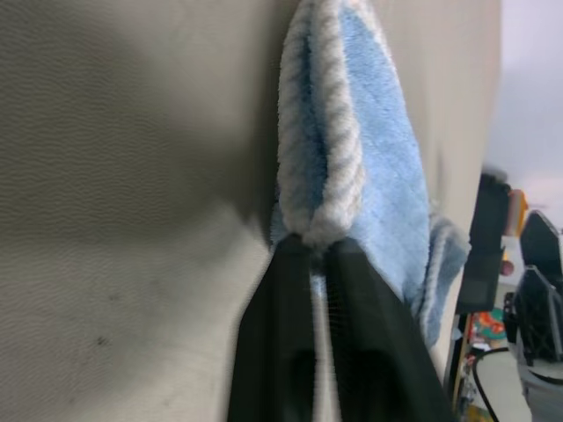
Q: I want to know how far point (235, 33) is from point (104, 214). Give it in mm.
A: 62 mm
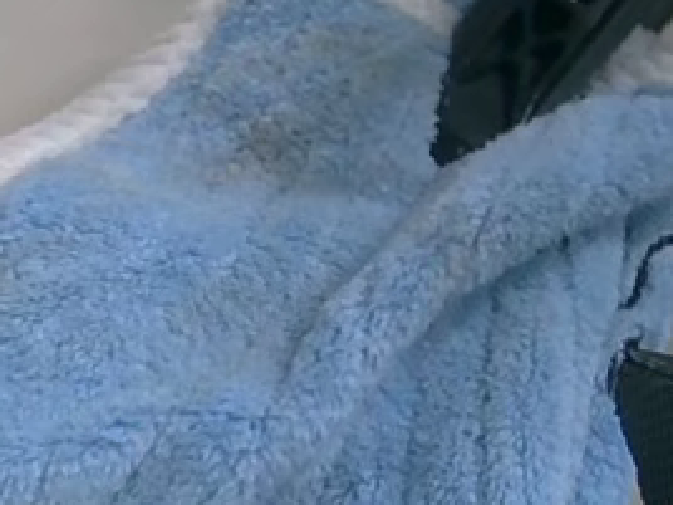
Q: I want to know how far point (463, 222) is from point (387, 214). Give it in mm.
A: 30 mm
